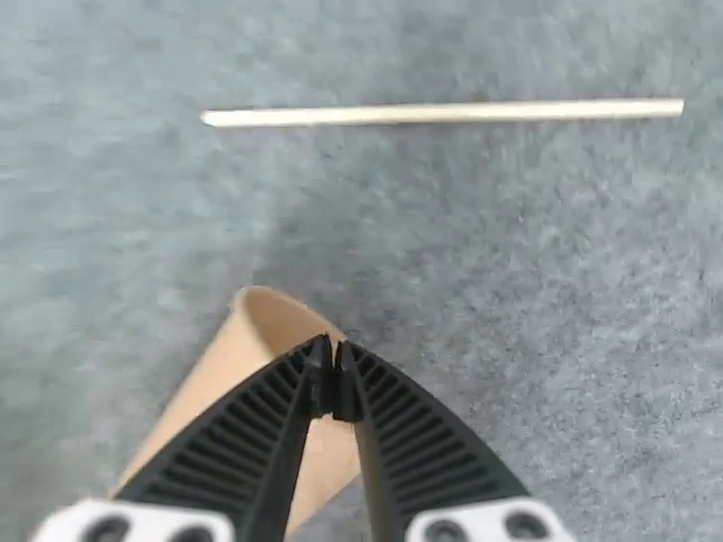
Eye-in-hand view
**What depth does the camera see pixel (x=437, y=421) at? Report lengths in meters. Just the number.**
0.101

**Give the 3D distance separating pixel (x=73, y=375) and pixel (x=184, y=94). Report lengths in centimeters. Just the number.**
12.7

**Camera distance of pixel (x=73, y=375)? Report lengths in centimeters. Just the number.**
21.3

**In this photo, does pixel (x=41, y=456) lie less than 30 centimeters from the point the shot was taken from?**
Yes.

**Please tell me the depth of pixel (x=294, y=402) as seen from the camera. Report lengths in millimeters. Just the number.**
107

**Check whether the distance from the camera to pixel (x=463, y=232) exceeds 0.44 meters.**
No.

